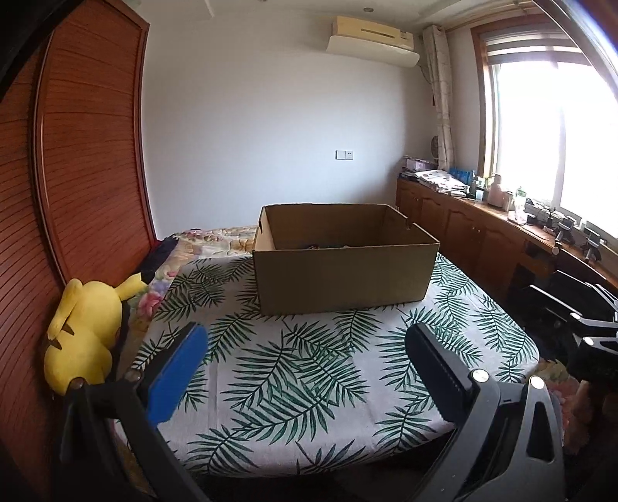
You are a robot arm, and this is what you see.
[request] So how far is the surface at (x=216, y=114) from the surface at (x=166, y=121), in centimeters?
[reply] Approximately 49.2 centimeters.
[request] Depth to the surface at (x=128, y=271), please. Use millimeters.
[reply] Approximately 874 millimeters.
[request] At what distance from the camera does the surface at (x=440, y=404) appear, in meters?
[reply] Approximately 0.067 meters.
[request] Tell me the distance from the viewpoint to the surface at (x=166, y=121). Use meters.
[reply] Approximately 1.604 meters.
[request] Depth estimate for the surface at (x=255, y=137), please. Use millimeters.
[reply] Approximately 1855 millimeters.
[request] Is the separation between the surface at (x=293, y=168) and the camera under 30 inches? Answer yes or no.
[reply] No.
